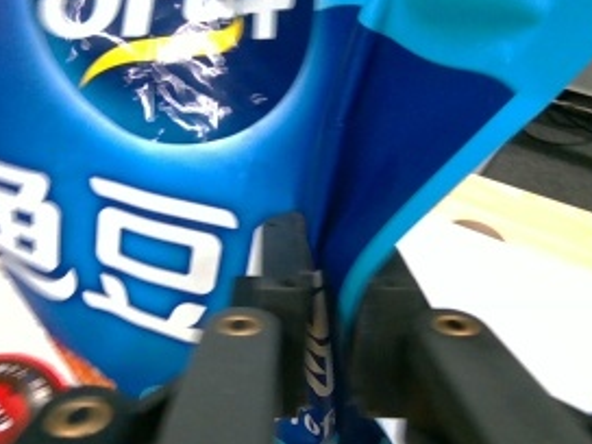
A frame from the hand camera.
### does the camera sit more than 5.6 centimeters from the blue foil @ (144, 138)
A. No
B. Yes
B

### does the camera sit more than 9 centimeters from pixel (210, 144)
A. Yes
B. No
A

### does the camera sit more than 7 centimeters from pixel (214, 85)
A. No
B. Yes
B

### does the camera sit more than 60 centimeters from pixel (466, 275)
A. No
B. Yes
A

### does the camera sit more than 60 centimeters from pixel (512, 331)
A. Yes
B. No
B

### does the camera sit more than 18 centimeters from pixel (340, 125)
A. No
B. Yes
A

